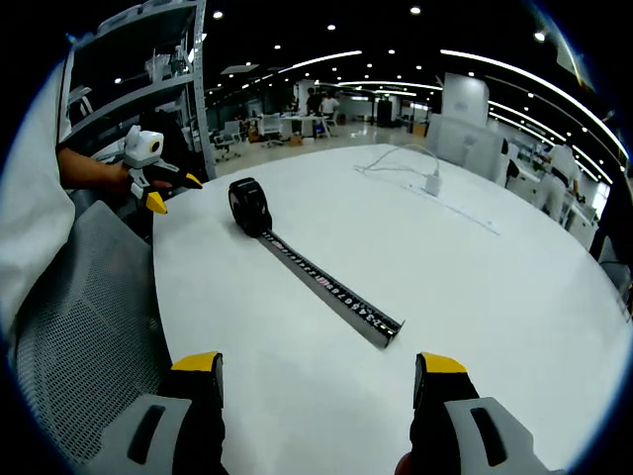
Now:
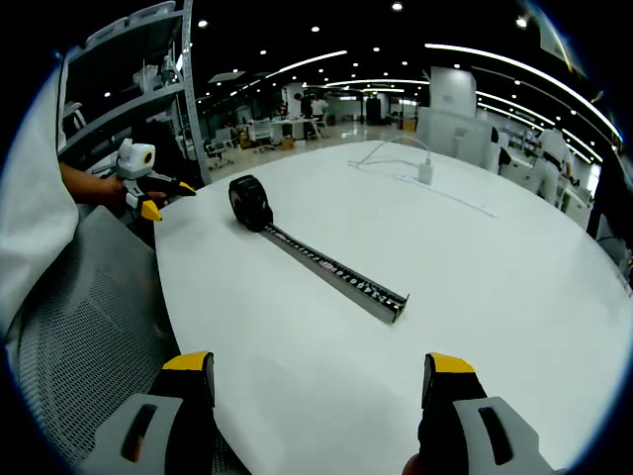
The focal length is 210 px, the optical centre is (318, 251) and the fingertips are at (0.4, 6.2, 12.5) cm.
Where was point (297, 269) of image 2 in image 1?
[292, 281]
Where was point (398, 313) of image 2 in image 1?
[391, 338]
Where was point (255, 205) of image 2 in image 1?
[254, 210]
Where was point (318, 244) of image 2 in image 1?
[316, 257]
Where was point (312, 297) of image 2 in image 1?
[304, 314]
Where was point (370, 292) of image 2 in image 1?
[364, 314]
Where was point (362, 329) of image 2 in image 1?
[353, 351]
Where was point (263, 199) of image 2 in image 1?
[263, 204]
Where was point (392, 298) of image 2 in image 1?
[387, 322]
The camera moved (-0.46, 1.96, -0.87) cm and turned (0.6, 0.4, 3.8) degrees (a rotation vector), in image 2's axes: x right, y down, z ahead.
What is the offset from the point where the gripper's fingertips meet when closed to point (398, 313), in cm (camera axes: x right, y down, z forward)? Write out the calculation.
In image 1: (391, 338)
Lens distortion: too large to triangulate
Estimated depth ≈ 18.2 cm
Right of the camera ≈ 7.5 cm
Down from the camera ≈ 5.8 cm
From the fingertips = (right, down, depth) - fingertips = (7.5, 5.8, 18.2) - (0.4, 6.2, 12.5) = (7.1, -0.4, 5.7) cm
Between the fingers? no
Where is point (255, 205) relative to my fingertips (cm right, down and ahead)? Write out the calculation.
In image 1: (254, 210)
Lens distortion: small
With the camera's turn undone = (254, 210) rotated by (-0.6, -0.4, -3.8) degrees = (250, 217)
Parallax in y = 217 - 205 = 12 px
Pixels from centre = 217 - 251 = -34 px
Depth = (focal length * move down - pixels from centre * move ahead) / parallax = (210 * 1.96 - (-34) * (-0.87)) / 12 = (411.6 - 29.58) / 12 = 382.02 / 12 = 31.8 cm
Right of the camera ≈ -10.0 cm
Down from the camera ≈ -7.3 cm
From the fingertips = (right, down, depth) - fingertips = (-10.0, -7.3, 31.8) - (0.4, 6.2, 12.5) = (-10.4, -13.5, 19.3) cm
Between the fingers? no
